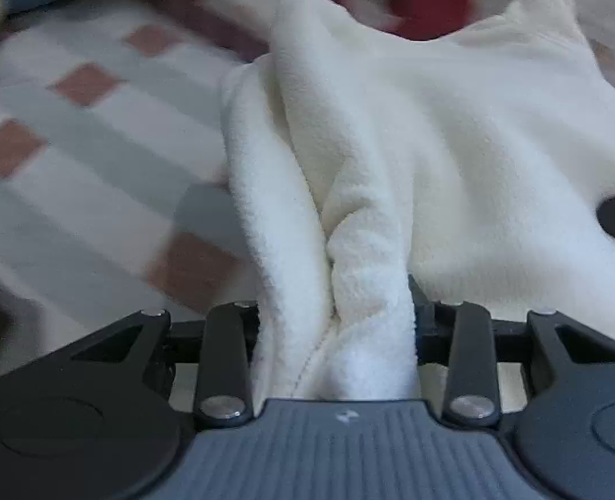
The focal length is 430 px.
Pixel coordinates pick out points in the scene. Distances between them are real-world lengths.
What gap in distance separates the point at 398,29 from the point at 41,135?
453 mm

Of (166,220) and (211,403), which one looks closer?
(211,403)

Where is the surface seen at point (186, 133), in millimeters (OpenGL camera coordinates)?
(-137, 126, -448)

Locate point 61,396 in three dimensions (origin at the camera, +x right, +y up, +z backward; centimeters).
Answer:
(-4.3, -2.7, -6.1)

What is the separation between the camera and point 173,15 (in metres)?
0.547

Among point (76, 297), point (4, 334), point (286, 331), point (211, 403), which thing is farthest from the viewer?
point (76, 297)

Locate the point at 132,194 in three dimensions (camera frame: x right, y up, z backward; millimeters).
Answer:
(-169, 48, -380)

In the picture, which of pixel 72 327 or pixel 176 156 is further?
pixel 176 156

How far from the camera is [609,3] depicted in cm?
35.3

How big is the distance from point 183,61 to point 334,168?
47.2 centimetres

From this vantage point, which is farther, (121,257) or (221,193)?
(221,193)

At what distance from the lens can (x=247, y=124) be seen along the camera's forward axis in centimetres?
13.5

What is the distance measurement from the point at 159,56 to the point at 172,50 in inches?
0.98

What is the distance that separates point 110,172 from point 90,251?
0.299 ft

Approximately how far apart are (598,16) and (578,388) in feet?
1.756

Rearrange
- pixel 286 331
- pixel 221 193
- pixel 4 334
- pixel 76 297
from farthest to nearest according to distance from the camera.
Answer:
pixel 221 193 → pixel 76 297 → pixel 4 334 → pixel 286 331

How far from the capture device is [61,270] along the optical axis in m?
0.322

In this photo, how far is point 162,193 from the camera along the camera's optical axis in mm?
396

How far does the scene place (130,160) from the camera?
0.401 m

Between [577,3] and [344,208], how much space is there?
48.9 centimetres

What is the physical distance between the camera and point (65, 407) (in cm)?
6.0

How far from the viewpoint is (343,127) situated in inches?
5.07

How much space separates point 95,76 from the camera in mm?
440
